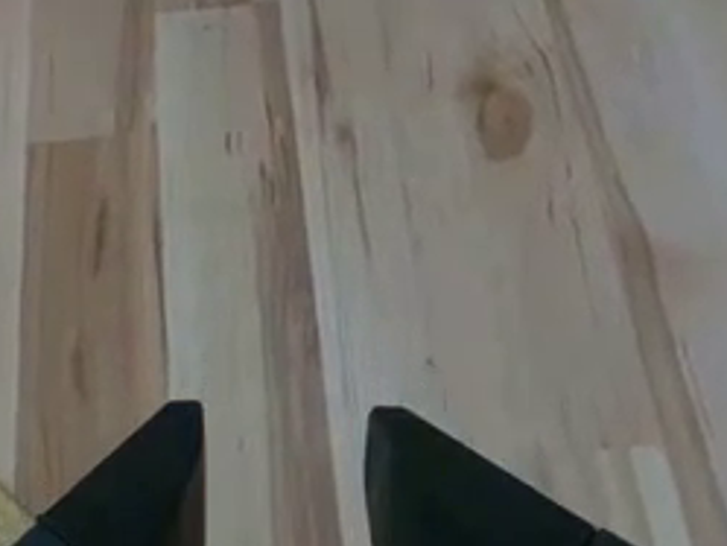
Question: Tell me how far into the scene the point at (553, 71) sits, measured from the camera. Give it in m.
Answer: 0.322m

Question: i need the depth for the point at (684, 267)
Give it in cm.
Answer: 29.1cm

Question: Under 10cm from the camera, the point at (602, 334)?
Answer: no

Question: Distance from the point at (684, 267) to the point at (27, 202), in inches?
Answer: 7.9in

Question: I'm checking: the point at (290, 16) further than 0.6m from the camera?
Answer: no

